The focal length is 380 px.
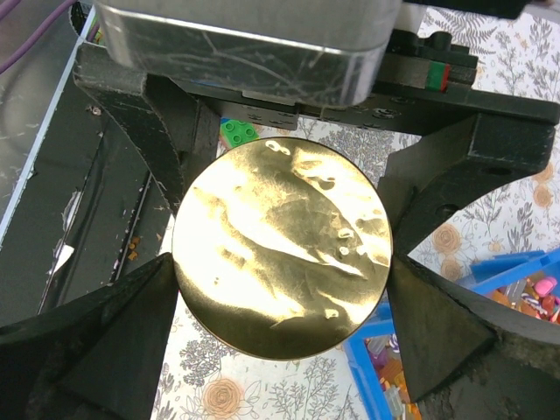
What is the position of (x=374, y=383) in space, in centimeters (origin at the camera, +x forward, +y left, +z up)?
(37.6, -9.5, -17.5)

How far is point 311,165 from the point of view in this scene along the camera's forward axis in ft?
0.454

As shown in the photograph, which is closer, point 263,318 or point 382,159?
point 263,318

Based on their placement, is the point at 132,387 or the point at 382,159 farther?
the point at 382,159

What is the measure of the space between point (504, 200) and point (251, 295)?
48.1cm

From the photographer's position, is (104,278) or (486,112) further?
(104,278)

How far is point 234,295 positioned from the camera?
0.135 m

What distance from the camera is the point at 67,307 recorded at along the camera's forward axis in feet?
0.305

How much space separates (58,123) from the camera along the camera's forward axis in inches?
17.04

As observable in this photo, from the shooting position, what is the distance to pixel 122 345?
9.7 cm

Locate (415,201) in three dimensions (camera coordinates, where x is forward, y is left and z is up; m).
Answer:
(0.133, -0.048, 0.003)

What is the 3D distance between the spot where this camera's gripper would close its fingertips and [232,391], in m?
0.317

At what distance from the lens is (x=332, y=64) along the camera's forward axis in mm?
51

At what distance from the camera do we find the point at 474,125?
9.8 cm

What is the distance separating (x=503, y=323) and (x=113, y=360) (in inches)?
3.53

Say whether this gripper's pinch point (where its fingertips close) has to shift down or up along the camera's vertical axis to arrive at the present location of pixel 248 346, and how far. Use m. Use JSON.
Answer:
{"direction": "down", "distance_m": 0.028}

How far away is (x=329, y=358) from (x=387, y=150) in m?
0.266

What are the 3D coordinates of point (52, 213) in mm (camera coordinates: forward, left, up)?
(413, 249, -3)

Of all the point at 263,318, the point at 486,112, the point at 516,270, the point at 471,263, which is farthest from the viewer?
the point at 471,263

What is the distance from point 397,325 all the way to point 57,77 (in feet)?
1.570

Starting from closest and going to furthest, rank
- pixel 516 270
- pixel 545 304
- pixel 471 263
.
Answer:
1. pixel 516 270
2. pixel 545 304
3. pixel 471 263

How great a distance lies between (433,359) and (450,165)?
0.177ft

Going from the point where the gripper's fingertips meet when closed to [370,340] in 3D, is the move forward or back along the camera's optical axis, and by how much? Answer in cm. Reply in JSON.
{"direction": "forward", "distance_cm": 24.1}

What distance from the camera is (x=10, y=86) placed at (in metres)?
0.436

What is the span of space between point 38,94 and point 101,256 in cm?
20.5

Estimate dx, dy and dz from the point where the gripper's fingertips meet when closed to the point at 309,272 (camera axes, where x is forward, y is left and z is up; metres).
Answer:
(-0.014, -0.010, -0.002)

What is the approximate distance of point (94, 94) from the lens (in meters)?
0.107
